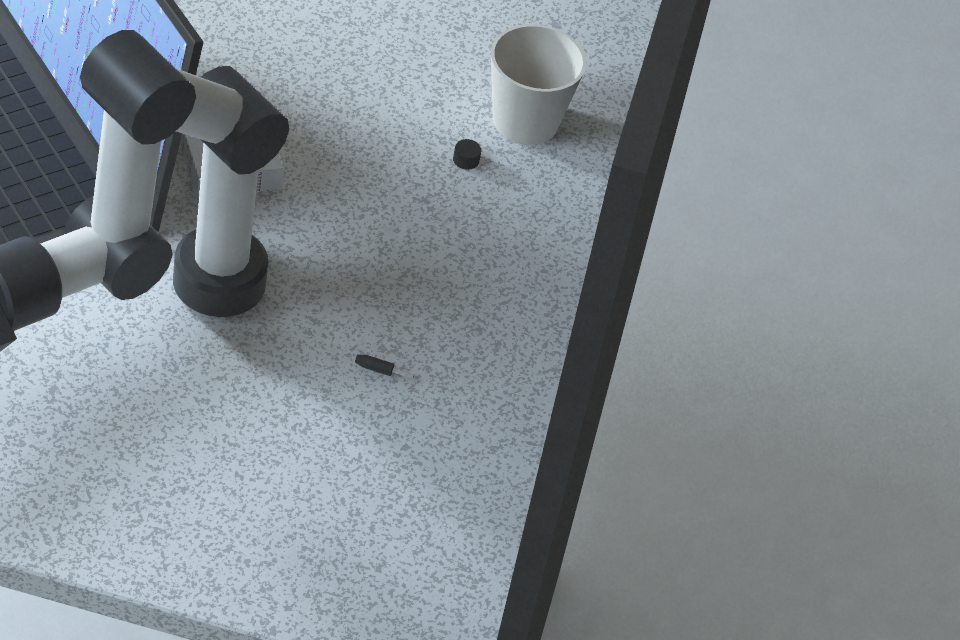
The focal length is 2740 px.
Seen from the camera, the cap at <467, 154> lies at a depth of 2.30 m.
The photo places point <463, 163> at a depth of 2.31 m.
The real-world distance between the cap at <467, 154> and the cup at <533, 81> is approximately 0.11 m.
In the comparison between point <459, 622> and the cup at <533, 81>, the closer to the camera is point <459, 622>.
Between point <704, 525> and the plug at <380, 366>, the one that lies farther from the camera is point <704, 525>.
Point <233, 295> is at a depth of 2.15 m.
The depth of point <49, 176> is 2.23 m.
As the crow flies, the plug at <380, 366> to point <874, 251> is 1.60 m.
